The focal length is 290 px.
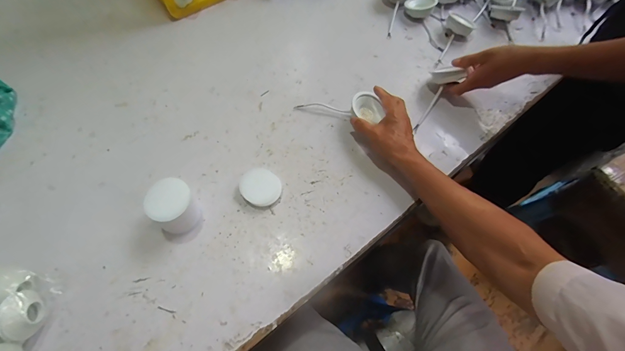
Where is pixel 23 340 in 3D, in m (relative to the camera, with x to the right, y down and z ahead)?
(-0.347, 0.199, 0.349)

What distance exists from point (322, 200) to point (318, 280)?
0.407 ft

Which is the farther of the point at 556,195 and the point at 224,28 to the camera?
the point at 556,195

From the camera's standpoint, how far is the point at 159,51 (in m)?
0.61

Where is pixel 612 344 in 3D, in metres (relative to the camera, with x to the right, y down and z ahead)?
(0.242, 0.136, 0.233)

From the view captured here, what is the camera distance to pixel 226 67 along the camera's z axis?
0.60 meters

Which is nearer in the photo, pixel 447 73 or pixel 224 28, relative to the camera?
pixel 447 73

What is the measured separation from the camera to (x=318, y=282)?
0.41 metres

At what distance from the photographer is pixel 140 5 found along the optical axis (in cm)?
67.8

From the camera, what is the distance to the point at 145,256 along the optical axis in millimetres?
423

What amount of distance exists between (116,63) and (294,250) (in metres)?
0.53

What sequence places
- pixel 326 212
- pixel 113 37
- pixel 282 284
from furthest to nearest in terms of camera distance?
1. pixel 113 37
2. pixel 326 212
3. pixel 282 284

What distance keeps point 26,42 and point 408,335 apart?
3.177 ft

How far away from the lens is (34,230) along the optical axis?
43.1 centimetres

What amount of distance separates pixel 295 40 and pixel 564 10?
0.68 metres

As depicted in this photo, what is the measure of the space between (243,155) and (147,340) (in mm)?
297

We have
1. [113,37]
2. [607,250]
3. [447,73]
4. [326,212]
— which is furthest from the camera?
[607,250]

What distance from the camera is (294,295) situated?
406 mm

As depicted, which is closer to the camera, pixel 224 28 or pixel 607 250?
pixel 224 28

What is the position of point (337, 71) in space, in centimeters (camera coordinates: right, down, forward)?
(5.2, -21.9, 60.9)

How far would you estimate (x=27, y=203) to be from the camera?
0.46 meters

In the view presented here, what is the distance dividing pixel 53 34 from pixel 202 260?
61.1 centimetres

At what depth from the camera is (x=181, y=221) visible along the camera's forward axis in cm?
44.5
